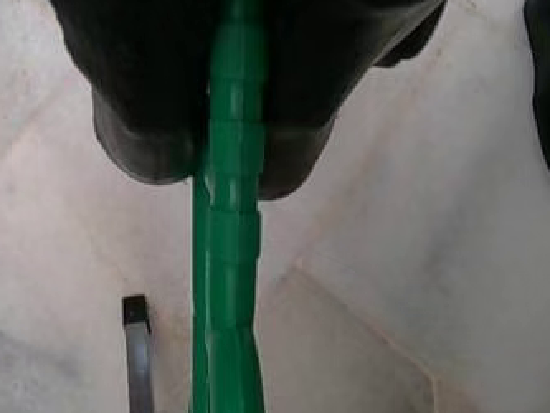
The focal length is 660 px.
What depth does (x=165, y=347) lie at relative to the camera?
1.915 ft

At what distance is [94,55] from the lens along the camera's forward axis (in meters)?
0.066

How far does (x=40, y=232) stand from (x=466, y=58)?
1.342 feet

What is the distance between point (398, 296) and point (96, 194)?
0.286m

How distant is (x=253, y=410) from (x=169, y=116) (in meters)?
0.033

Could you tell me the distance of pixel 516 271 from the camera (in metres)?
0.613

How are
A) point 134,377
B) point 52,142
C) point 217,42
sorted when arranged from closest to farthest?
point 217,42
point 134,377
point 52,142

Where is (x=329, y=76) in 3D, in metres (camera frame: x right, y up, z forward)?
(0.005, 0.013, 0.070)

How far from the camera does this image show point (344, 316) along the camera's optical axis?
1.966ft

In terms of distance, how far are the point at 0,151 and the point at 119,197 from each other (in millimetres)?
116

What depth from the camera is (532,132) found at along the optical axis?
61.4cm

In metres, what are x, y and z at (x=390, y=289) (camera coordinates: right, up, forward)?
(0.102, -0.075, 0.603)

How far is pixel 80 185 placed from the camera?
57.6 centimetres

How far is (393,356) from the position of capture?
60.4cm

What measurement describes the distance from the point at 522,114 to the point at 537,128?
1.8 centimetres

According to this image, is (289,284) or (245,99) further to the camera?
(289,284)

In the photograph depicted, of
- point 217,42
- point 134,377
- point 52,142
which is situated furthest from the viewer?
point 52,142

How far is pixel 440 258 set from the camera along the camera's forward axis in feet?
1.991

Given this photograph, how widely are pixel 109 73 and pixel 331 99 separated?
2.4 cm

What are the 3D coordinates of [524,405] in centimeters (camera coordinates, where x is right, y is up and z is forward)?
(22.4, -18.1, 61.5)

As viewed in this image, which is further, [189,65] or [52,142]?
[52,142]

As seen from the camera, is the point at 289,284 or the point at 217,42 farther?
the point at 289,284

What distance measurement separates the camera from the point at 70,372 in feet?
1.900
